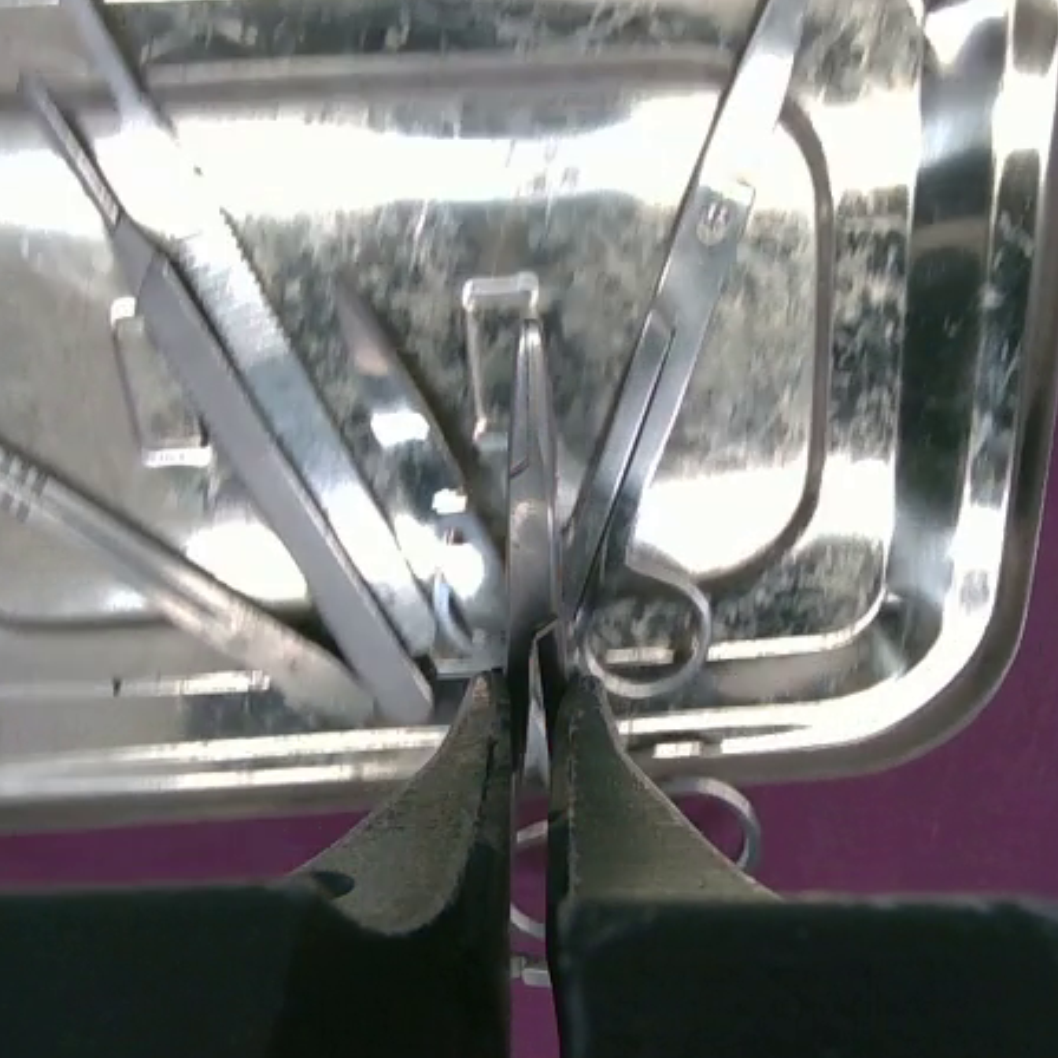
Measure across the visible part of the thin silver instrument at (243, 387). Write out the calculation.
Real size ≈ 2.0 cm
Endpoints: (200, 414), (293, 358)
Apparent size = √((293 - 200)² + (414 - 358)²) = 109 px
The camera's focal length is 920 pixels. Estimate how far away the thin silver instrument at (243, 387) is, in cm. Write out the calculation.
Depth = focal length · real size / apparent size = 920 · 2.0 / 109 = 16.9 cm
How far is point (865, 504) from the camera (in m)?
0.171
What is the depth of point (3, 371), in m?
0.156
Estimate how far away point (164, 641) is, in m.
0.175
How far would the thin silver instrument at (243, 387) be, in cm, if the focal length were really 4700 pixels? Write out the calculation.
Depth = focal length · real size / apparent size = 4700 · 2.0 / 109 = 86.2 cm
